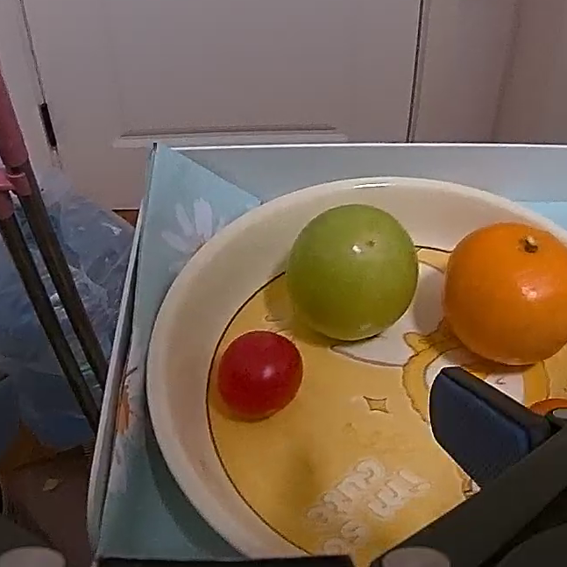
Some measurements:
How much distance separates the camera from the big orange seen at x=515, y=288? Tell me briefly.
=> Its depth is about 224 millimeters.
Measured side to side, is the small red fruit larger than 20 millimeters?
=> Yes
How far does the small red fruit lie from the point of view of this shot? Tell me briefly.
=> 229 millimeters from the camera.
